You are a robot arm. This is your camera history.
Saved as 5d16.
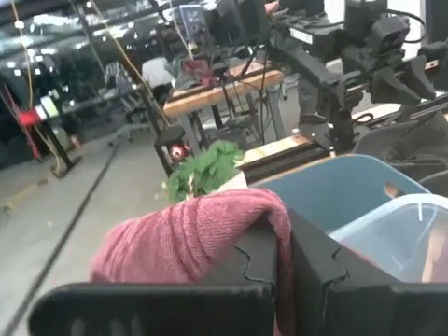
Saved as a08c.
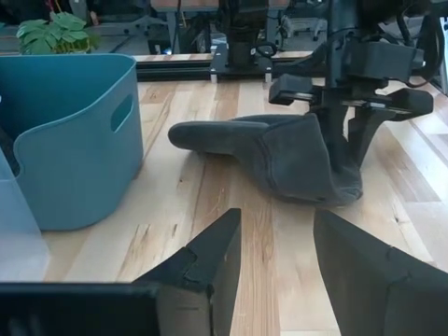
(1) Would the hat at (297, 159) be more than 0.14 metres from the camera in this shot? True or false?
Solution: true
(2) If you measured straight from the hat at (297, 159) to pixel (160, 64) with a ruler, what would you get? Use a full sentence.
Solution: The hat at (297, 159) and pixel (160, 64) sit about 0.50 metres from each other.
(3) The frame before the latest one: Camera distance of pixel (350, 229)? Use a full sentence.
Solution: Looking through the camera, pixel (350, 229) is about 0.26 metres away.
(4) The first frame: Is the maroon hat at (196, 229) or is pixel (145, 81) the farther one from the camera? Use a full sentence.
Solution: Between pixel (145, 81) and the maroon hat at (196, 229), the one that lies farther from the camera is pixel (145, 81).
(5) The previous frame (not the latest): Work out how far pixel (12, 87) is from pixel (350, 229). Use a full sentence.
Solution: As the crow flies, pixel (12, 87) to pixel (350, 229) is 5.10 metres.
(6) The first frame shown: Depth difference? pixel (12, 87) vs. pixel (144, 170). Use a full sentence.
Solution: The depth of pixel (12, 87) minus the depth of pixel (144, 170) comes out to 0.69 metres.
